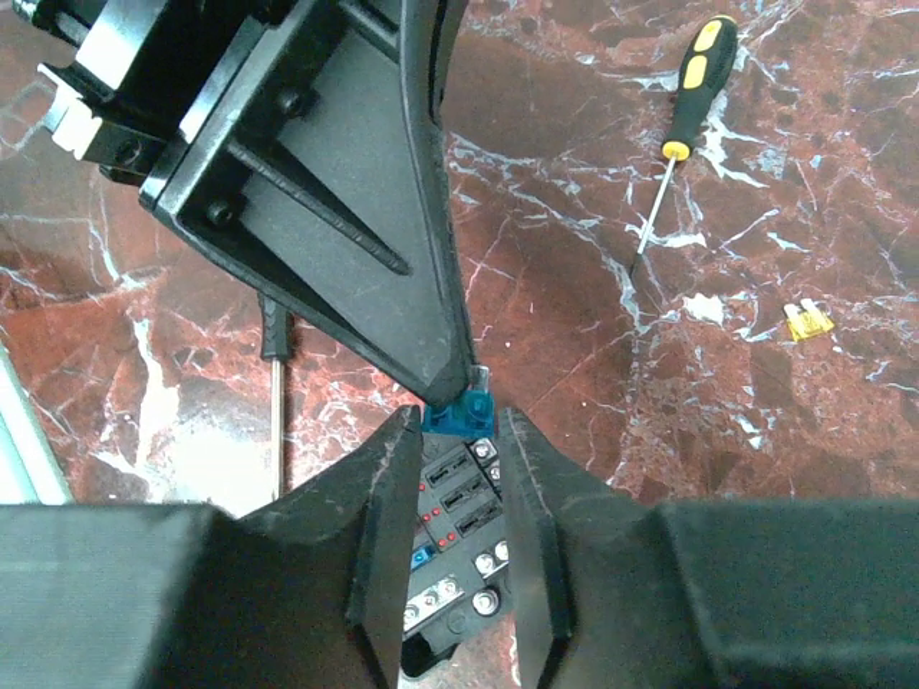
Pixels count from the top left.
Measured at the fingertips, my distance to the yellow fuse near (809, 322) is 22.2 cm.
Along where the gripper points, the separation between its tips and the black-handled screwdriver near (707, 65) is 22.6 cm.
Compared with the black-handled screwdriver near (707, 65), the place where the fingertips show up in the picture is lower.
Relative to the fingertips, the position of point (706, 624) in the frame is lower.
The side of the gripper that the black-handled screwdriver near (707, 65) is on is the right.
